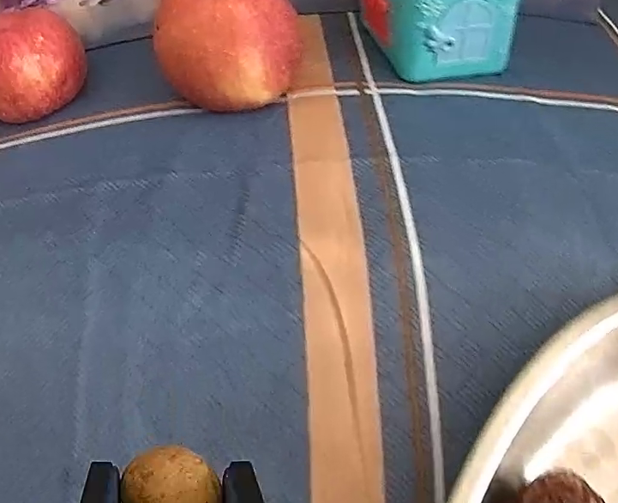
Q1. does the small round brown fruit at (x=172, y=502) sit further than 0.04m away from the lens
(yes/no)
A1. Yes.

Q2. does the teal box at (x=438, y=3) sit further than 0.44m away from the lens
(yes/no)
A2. No.

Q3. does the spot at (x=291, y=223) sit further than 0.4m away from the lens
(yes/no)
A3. No.

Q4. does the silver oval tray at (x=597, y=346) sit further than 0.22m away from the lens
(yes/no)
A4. No.

